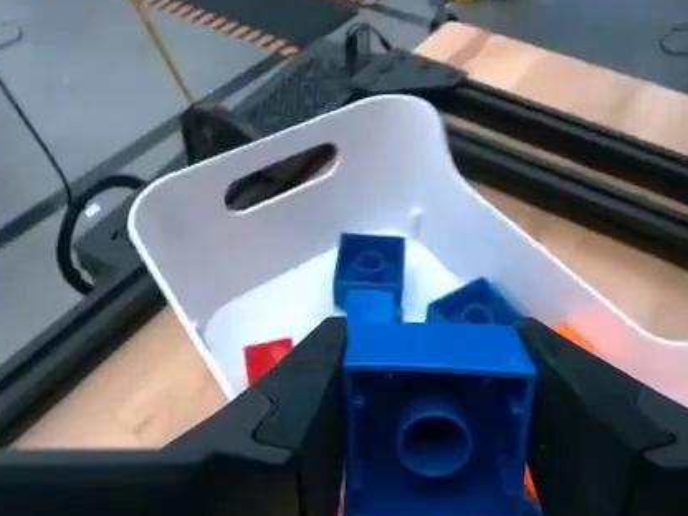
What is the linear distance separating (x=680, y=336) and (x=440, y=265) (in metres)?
0.13

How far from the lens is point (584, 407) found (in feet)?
0.23

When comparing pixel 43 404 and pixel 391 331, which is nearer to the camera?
pixel 391 331

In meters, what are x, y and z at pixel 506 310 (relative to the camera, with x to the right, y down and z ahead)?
(0.073, 0.023, 0.235)

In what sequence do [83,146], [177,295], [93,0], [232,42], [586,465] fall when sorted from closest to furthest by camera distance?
[586,465] < [177,295] < [83,146] < [232,42] < [93,0]

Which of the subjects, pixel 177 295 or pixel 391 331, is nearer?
pixel 391 331

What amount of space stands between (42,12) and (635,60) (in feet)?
7.38

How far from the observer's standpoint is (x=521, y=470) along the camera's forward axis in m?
0.09

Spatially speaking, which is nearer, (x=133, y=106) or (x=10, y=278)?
(x=10, y=278)

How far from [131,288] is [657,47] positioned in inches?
86.54

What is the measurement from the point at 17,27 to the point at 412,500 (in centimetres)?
249.5

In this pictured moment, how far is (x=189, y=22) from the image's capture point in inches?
81.31

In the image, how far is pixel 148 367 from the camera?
0.25m

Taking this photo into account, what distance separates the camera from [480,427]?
0.09 metres

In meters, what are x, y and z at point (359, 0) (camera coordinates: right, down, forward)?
(0.066, -1.042, 2.160)

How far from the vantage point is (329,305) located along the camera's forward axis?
27.4cm

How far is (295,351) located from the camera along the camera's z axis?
0.09m

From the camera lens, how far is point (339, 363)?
0.09 meters

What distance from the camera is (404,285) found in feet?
0.90

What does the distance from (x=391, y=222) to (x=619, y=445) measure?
0.23 m

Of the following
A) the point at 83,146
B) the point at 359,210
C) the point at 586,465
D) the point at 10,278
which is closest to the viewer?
the point at 586,465

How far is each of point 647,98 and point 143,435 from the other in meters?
0.39

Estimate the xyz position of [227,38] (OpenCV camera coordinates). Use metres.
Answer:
(-0.421, -0.798, 1.972)
